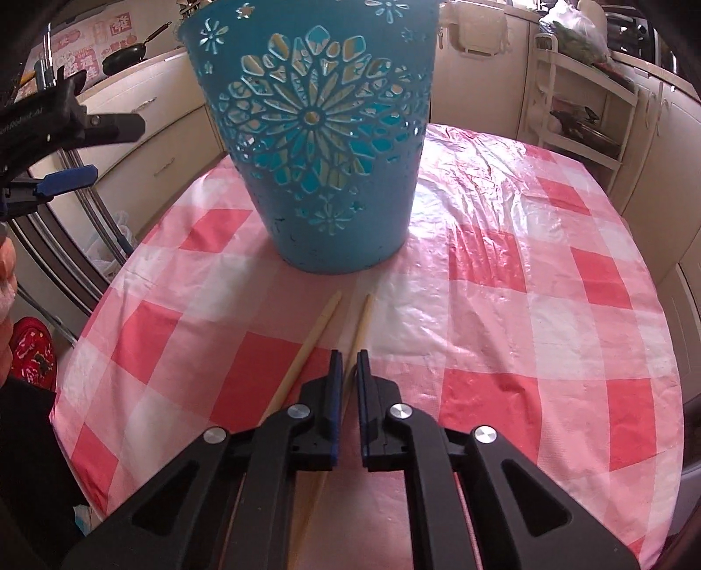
1. Guess how far the surface at [448, 283] is from the lens. In mm, please. Just the number.
155
2. what is distance between the surface at [178, 317] and the surface at [154, 334]
In mm, please. Just the number.
24
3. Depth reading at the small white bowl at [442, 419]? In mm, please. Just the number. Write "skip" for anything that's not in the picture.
skip
4. How far away from the viewer does the blue basket at [314, 145] sit? In mm, please. Just the number. Write "skip" for anything that's not in the picture.
95
